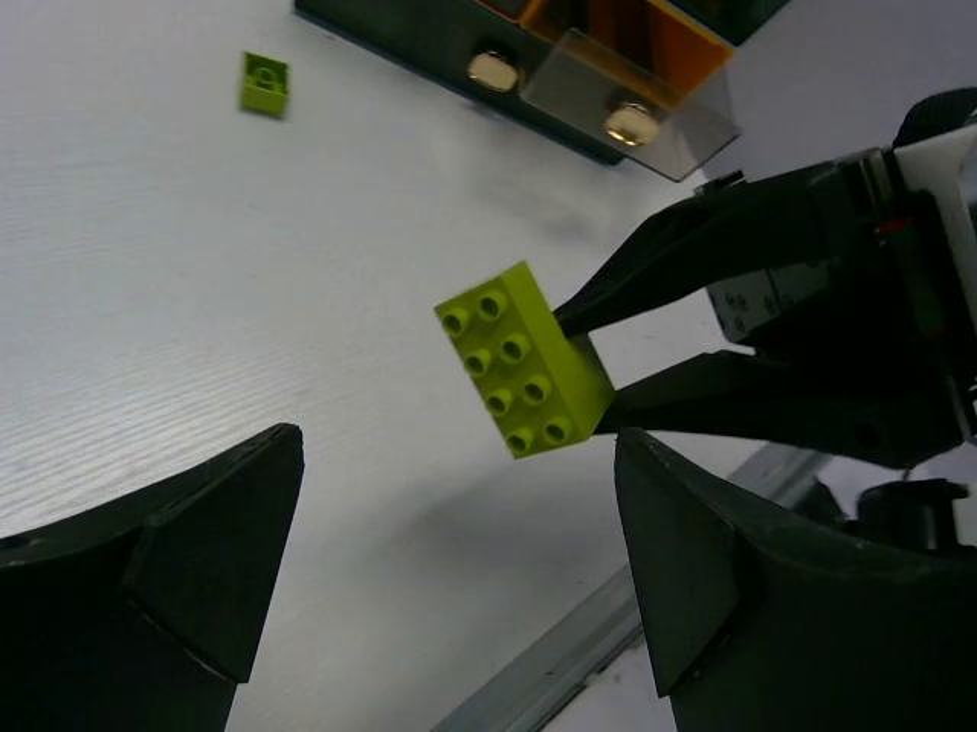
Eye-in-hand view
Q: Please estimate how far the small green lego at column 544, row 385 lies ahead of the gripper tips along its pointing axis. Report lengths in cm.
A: Approx. 4.3 centimetres.
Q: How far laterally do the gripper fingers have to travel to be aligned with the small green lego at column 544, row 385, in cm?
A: Right 2.8 centimetres.
